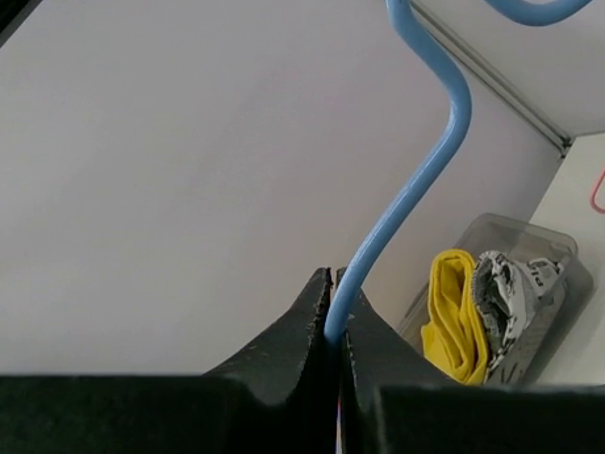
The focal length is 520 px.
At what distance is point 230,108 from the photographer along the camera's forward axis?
0.911m

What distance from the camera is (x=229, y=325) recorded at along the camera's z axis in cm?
93.4

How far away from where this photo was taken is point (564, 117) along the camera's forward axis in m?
0.999

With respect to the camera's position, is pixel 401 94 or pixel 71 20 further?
pixel 401 94

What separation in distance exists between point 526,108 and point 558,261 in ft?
1.347

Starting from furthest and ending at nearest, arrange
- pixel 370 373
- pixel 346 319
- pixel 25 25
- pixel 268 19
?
pixel 268 19 → pixel 25 25 → pixel 346 319 → pixel 370 373

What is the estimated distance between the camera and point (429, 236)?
3.340 ft

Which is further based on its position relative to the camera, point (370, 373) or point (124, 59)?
point (124, 59)

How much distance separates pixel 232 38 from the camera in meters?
0.904

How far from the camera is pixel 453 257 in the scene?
0.796 m

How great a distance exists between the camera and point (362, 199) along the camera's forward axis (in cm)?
97.9

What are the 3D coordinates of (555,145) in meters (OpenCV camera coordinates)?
(0.551, -0.177, 1.071)

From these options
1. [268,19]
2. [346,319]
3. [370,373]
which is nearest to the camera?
[370,373]

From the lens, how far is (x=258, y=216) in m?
0.935

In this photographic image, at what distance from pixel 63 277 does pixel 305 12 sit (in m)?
0.618

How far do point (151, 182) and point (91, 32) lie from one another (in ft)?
0.859

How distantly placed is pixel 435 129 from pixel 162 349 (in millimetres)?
653

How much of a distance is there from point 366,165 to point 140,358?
1.725ft

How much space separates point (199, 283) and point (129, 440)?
2.966ft

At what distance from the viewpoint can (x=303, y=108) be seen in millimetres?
941

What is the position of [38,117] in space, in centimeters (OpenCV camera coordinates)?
(-41.8, -17.5, 84.2)

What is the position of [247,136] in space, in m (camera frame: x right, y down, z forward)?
(-0.096, -0.162, 0.921)

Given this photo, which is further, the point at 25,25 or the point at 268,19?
the point at 268,19
